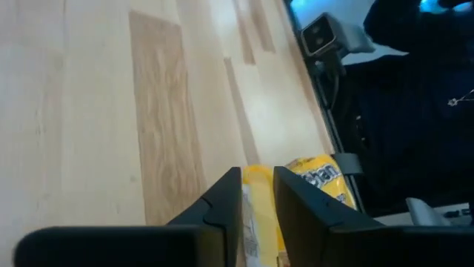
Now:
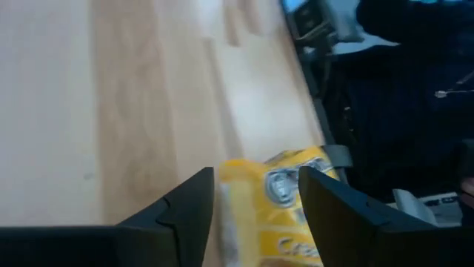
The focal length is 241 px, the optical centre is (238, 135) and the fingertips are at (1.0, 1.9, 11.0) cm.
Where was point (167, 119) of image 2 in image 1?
[194, 131]
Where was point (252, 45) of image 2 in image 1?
[266, 63]
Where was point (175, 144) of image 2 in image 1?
[202, 153]
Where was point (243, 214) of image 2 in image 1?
[262, 213]
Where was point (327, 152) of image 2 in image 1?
[337, 160]
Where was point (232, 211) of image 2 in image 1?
[254, 210]
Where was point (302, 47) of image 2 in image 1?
[312, 63]
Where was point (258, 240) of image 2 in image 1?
[276, 236]
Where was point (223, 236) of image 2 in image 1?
[244, 232]
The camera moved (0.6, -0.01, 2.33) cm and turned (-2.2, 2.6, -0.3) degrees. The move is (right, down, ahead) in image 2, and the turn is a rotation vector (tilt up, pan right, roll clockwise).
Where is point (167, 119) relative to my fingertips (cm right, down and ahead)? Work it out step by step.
Same point in image 1: (194, 131)
Lens distortion: small
Corrected for the turn = (194, 131) rotated by (2.2, -2.6, 0.3) degrees = (183, 121)
Shift in x = 183 - 167 = 16 px
Pixels from centre = 183 - 238 = -55 px
Depth = (focal length * move right - pixels from centre * move ahead) / shift = (241 * 0.6 - (-55) * 2.33) / 16 = (144.6 - (-128.15)) / 16 = 272.75 / 16 = 17.0 cm
Right of the camera = (x - centre x) * depth / focal length = (167 - 238) * 17.0 / 241 = -5.0 cm
Down from the camera = (y - centre y) * depth / focal length = (119 - 135) * 17.0 / 241 = -1.1 cm
From the fingertips = (right, down, depth) - fingertips = (-5.0, -1.1, 17.0) - (1.0, 1.9, 11.0) = (-6.0, -3.0, 6.0) cm
If I closed now, would that point be between the fingertips? no
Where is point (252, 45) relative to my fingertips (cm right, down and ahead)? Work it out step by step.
Same point in image 1: (266, 63)
Lens distortion: small
Corrected for the turn = (266, 63) rotated by (2.2, -2.6, 0.3) degrees = (256, 53)
Shift in y = 53 - 45 = 8 px, too small to triangulate
Depth ~ 26.1 cm
Right of the camera = (x - centre x) * depth / focal length = (252 - 238) * 26.1 / 241 = 1.5 cm
Down from the camera = (y - centre y) * depth / focal length = (45 - 135) * 26.1 / 241 = -9.7 cm
From the fingertips = (right, down, depth) - fingertips = (1.5, -9.7, 26.1) - (1.0, 1.9, 11.0) = (0.5, -11.6, 15.1) cm
If I closed now, would that point be between the fingertips? no
